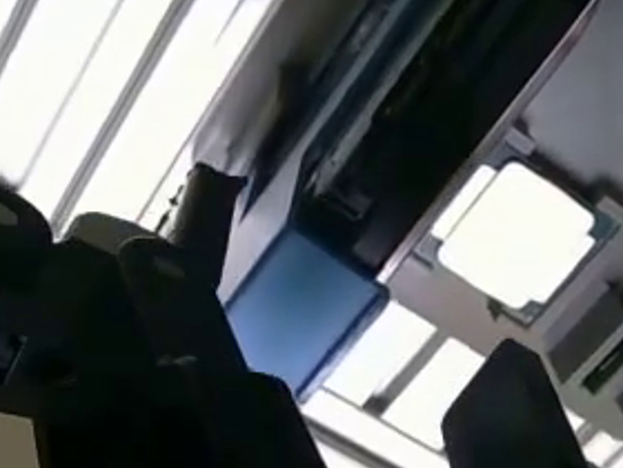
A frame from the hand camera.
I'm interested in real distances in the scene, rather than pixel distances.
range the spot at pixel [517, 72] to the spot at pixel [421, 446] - 24 cm
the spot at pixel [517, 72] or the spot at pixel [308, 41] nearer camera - the spot at pixel [517, 72]
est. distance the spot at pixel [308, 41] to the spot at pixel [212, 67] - 3 cm
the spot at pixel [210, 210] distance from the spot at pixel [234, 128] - 15 cm
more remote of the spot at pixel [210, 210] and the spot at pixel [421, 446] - the spot at pixel [421, 446]
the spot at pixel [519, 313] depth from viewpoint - 31 cm
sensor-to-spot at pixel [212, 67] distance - 29 cm
